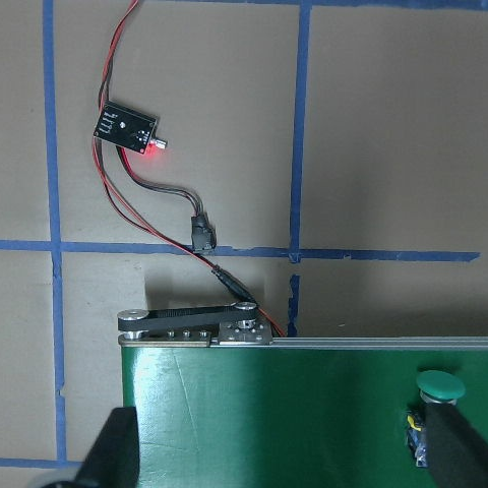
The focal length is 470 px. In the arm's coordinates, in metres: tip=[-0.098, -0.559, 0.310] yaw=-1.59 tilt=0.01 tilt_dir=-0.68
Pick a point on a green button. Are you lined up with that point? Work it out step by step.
Green button: at (440, 385)
Going straight down, the gripper lands at: (254, 269)
Error right in the image: about 0.161 m
Error up in the image: about -0.098 m
Image right, in the arm's axes = (cos(yaw), sin(yaw)) = (cos(-1.59), sin(-1.59)) = (-0.019, -1.000)
Image up, in the arm's axes = (-sin(yaw), cos(yaw)) = (1.000, -0.019)
Move = error right * image right + error up * image up = 0.161 * (-0.019, -1.000) + (-0.098) * (1.000, -0.019) = (-0.101, -0.159) m
Target = tip + move = (-0.098, -0.559) + (-0.101, -0.159) = (-0.199, -0.718) m
Length of the move = sqrt((-0.101)^2 + (-0.159)^2) = 0.188 m
Lined up (within 0.02 m)? 0.188 >= 0.02, so no
